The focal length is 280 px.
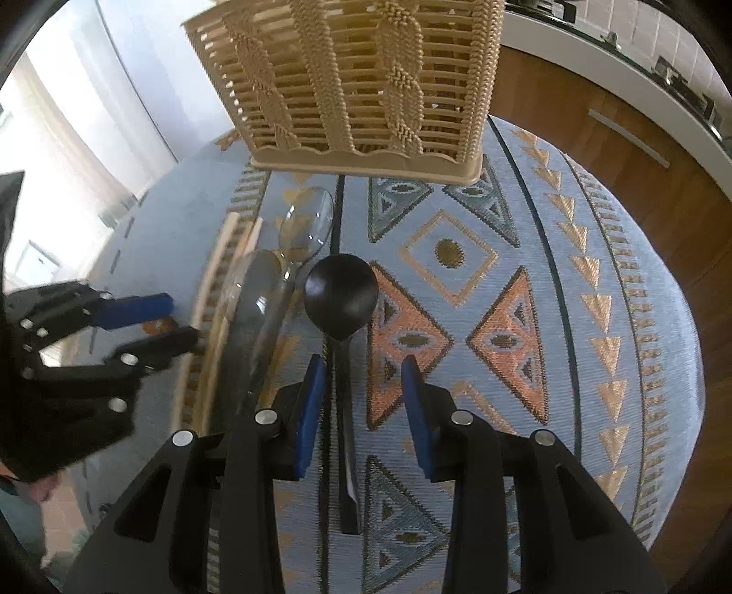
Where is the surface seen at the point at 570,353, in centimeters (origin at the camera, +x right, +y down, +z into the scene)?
(11.4, 3.1, 12.4)

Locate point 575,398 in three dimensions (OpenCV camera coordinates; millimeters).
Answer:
(114, 55, 114)

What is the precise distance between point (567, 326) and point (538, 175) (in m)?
0.12

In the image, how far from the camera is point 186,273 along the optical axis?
0.18 metres

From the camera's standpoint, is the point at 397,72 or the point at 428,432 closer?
the point at 428,432

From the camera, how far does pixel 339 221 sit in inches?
6.91

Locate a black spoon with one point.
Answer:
(341,297)

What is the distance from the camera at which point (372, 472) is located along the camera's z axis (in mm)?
116

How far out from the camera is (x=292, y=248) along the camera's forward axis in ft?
0.56

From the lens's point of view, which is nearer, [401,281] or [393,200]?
[401,281]

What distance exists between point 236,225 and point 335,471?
0.569 ft

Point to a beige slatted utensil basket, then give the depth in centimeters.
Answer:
(366, 82), 12.1 centimeters

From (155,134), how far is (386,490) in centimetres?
60.4

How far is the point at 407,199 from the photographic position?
0.579 feet

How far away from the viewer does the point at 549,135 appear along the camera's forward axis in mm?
293

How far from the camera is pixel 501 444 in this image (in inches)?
2.68

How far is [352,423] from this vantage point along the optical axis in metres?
0.13

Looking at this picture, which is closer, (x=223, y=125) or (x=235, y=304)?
(x=235, y=304)

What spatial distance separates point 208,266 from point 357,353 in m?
0.12
